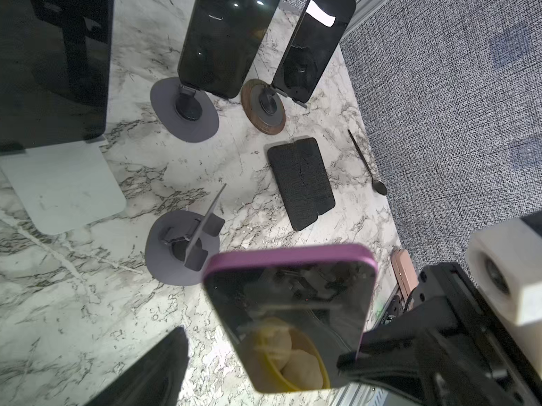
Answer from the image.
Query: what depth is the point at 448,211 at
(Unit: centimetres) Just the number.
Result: 64.0
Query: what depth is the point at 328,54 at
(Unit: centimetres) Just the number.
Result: 34.8
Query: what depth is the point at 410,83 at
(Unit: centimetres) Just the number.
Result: 63.0
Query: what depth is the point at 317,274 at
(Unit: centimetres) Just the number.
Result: 8.7
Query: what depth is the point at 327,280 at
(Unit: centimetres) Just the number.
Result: 8.9
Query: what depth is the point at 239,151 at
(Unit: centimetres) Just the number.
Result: 37.2
